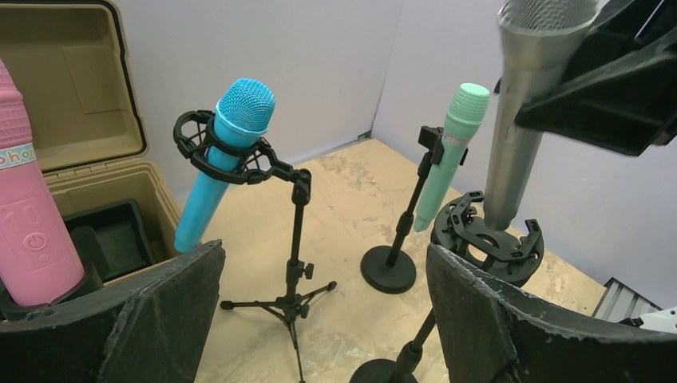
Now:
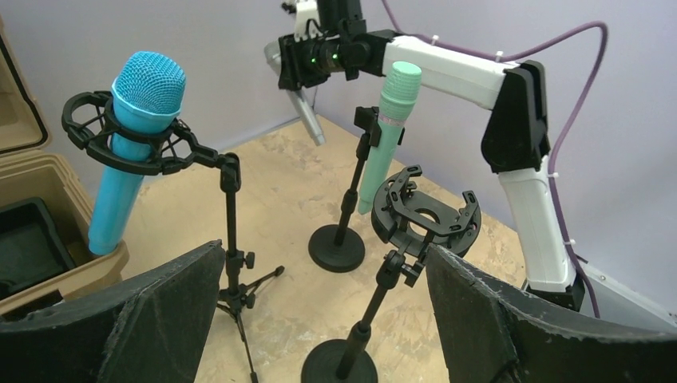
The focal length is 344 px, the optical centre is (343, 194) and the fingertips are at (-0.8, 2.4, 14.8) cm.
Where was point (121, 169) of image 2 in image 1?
[214, 177]
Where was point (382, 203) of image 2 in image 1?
[443, 225]
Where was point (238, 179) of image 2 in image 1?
[309, 194]
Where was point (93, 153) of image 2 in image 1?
[195, 162]
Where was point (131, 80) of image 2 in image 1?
[233, 102]
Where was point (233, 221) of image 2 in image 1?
[298, 232]
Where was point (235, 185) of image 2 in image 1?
[307, 199]
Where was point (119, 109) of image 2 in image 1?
[219, 126]
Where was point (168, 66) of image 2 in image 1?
[263, 91]
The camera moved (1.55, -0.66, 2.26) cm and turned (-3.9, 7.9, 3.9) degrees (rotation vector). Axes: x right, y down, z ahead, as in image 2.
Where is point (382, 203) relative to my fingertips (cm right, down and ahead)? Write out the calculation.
Match in image 1: (443, 225)
Lens distortion: small
With the camera's turn undone = (443, 225) rotated by (3.9, -7.9, -3.9) degrees = (394, 196)
Disparity in x = 394 - 382 = 12 px
Pixels from centre = 394 - 343 = 51 px
Depth = (focal length * move right - pixels from centre * move ahead) / disparity = (344 * 1.55 - 51 * 2.26) / 12 = (533.2 - 115.26) / 12 = 417.94 / 12 = 34.8 cm
Right of the camera = (x - centre x) * depth / focal length = (382 - 343) * 34.8 / 344 = 3.9 cm
Down from the camera = (y - centre y) * depth / focal length = (203 - 194) * 34.8 / 344 = 0.9 cm
From the fingertips = (right, down, depth) - fingertips = (3.9, 0.9, 34.8) - (-0.8, 2.4, 14.8) = (4.7, -1.5, 20.0) cm
Would closing now pinch that exact spot? no
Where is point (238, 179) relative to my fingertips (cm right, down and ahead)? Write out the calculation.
Match in image 1: (309, 194)
Lens distortion: small
With the camera's turn undone = (309, 194) rotated by (3.9, -7.9, -3.9) degrees = (259, 174)
Disparity in x = 259 - 238 = 21 px
Pixels from centre = 259 - 343 = -84 px
Depth = (focal length * move right - pixels from centre * move ahead) / disparity = (344 * 1.55 - (-84) * 2.26) / 21 = (533.2 - (-189.84)) / 21 = 723.04 / 21 = 34.4 cm
Right of the camera = (x - centre x) * depth / focal length = (238 - 343) * 34.4 / 344 = -10.5 cm
Down from the camera = (y - centre y) * depth / focal length = (179 - 194) * 34.4 / 344 = -1.5 cm
From the fingertips = (right, down, depth) - fingertips = (-10.5, -1.5, 34.4) - (-0.8, 2.4, 14.8) = (-9.7, -3.9, 19.6) cm
Would closing now pinch that exact spot? no
